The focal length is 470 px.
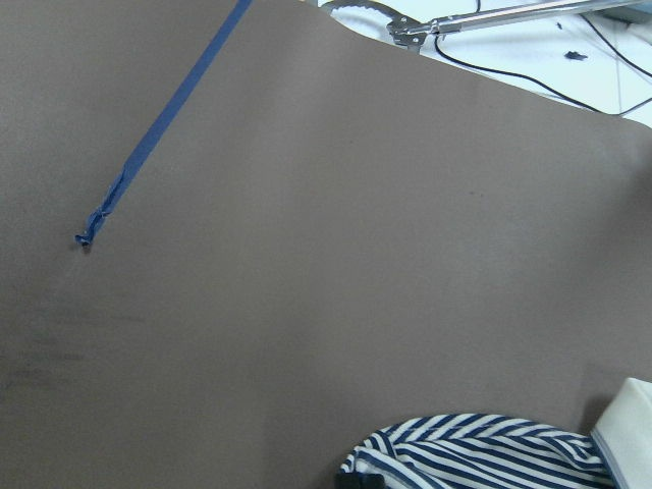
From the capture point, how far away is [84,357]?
0.23m

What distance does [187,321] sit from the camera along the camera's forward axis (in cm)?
25.1

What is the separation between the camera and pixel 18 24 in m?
0.34

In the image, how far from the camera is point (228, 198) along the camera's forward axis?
0.964 feet

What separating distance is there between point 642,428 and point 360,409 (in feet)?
0.47

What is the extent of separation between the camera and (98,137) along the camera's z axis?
0.30 meters

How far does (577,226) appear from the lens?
32.9cm

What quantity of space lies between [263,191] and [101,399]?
0.15 meters

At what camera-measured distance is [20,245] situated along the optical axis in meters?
0.26

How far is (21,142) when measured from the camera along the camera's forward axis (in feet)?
0.95

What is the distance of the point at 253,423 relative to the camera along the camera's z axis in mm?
232

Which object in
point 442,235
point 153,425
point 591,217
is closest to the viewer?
point 153,425

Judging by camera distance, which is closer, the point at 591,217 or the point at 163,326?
the point at 163,326

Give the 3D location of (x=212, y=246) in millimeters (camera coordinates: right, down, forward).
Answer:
(-66, -1, 276)

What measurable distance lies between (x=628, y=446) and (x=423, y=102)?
0.26 meters

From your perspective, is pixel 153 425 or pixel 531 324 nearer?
pixel 153 425

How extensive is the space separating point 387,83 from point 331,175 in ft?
0.35

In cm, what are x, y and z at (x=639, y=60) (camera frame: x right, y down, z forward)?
(42.2, -25.2, 63.6)

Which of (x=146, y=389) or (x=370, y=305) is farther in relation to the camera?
(x=370, y=305)

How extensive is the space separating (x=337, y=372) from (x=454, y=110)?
0.23 metres

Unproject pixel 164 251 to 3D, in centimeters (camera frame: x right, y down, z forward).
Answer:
(-9.2, 0.2, 26.9)

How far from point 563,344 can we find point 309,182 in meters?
0.18

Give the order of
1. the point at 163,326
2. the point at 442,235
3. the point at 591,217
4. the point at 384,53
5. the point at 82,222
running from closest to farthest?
the point at 163,326 → the point at 82,222 → the point at 442,235 → the point at 591,217 → the point at 384,53
